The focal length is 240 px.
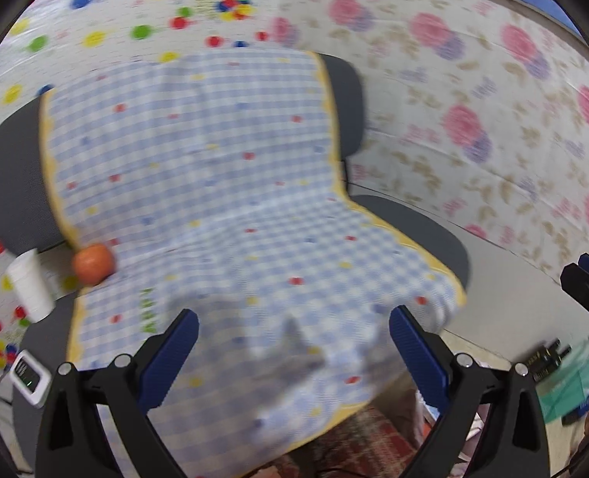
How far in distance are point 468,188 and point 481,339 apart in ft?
1.934

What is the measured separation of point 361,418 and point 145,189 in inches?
19.39

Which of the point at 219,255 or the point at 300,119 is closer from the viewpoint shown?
the point at 219,255

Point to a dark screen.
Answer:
(29, 377)

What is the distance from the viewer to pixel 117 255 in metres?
0.360

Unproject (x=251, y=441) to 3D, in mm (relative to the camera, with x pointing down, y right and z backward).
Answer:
(181, -38, -153)

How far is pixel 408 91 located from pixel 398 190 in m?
0.301

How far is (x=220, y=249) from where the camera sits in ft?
1.253

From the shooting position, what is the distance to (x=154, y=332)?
237 millimetres

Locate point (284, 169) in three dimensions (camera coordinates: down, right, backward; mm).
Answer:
(-146, -21, -484)

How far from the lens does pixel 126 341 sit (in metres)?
0.223

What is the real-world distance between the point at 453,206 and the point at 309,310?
1.819 ft

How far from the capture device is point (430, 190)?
1.952ft

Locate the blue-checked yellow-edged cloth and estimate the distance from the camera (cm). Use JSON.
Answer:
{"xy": [225, 202], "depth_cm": 44.6}

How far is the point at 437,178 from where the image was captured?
0.565 m

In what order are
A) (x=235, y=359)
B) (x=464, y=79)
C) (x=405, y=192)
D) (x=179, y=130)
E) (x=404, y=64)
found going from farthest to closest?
(x=405, y=192) > (x=404, y=64) > (x=464, y=79) > (x=179, y=130) > (x=235, y=359)

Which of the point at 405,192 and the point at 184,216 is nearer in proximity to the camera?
the point at 184,216

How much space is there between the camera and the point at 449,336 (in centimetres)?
72.5

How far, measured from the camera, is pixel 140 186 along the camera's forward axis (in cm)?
32.8
